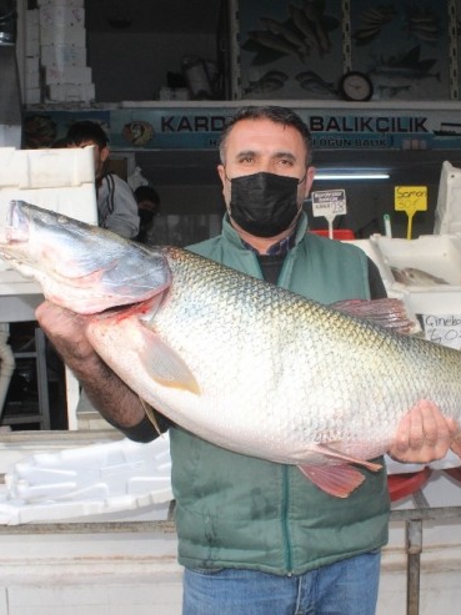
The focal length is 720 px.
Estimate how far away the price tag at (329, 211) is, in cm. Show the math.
Endpoints: (330, 189), (330, 239)
Real size ≈ 25.0 cm
Apparent size = 239 - 189 = 50 px
Distance = focal length × real size / apparent size = 720 × 25.0 / 50 = 360.0 cm
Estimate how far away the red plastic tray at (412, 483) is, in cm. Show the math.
Endpoints: (387, 481), (431, 473)
Real size ≈ 16.0 cm
Apparent size = √((431 - 387)² + (481 - 473)²) = 45 px
Distance = focal length × real size / apparent size = 720 × 16.0 / 45 = 256.0 cm
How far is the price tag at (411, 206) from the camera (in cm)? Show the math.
Endpoints: (409, 185), (409, 239)
Real size ≈ 28.3 cm
Apparent size = 239 - 185 = 54 px
Distance = focal length × real size / apparent size = 720 × 28.3 / 54 = 377.3 cm
